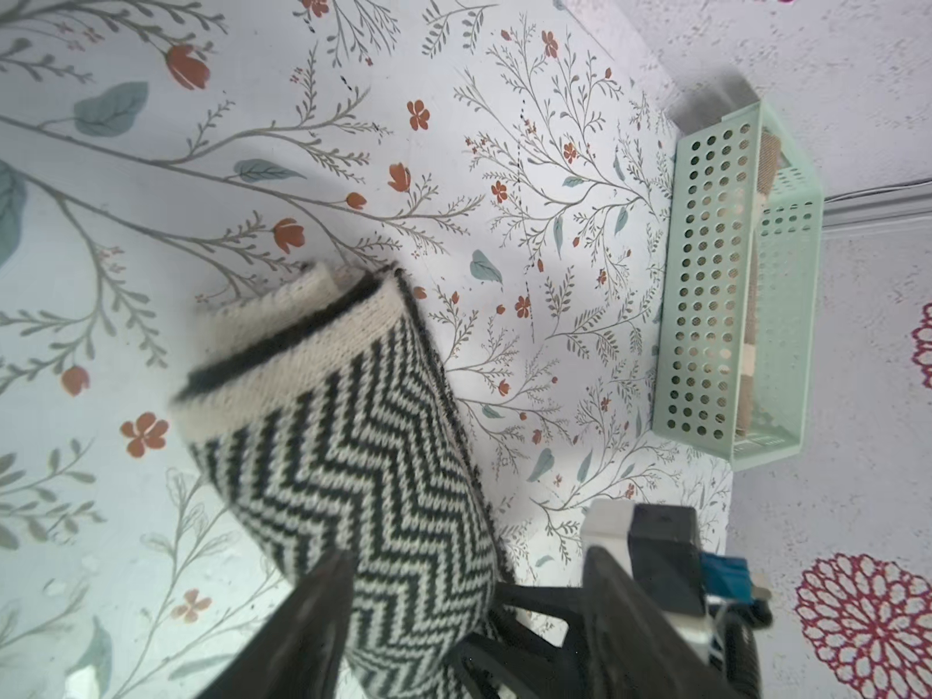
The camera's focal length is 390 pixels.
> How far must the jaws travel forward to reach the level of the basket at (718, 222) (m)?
0.337 metres
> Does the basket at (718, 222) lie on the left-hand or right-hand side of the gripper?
right
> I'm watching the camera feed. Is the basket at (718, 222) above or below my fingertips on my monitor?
above
